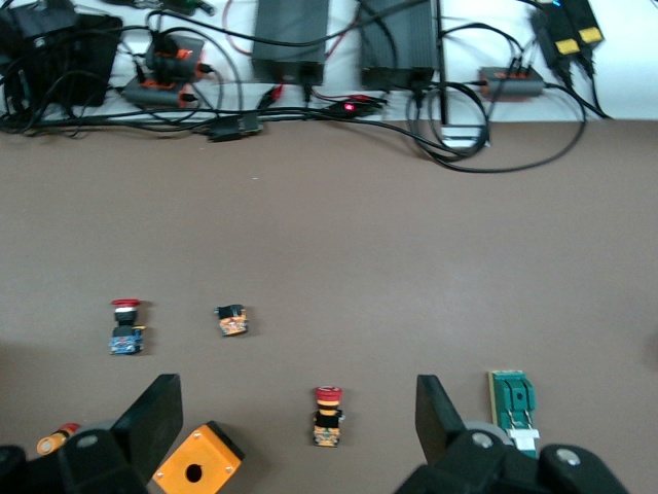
In camera coordinates, the orange cube located at column 196, row 468 has a depth of fifty centimetres.
Relative to the camera, pixel column 505, row 393 sits at a depth of fifty-three centimetres.
From the viewpoint of this photo, pixel column 206, row 270 is sixty-one centimetres away.
The actual distance between the orange cube located at column 196, row 468 and pixel column 239, row 195 is close to thirty-nine centimetres.
The camera depth at pixel column 508, row 135 is sixty-five centimetres.
The distance of pixel column 505, row 393 from pixel column 508, row 135 is about forty centimetres.
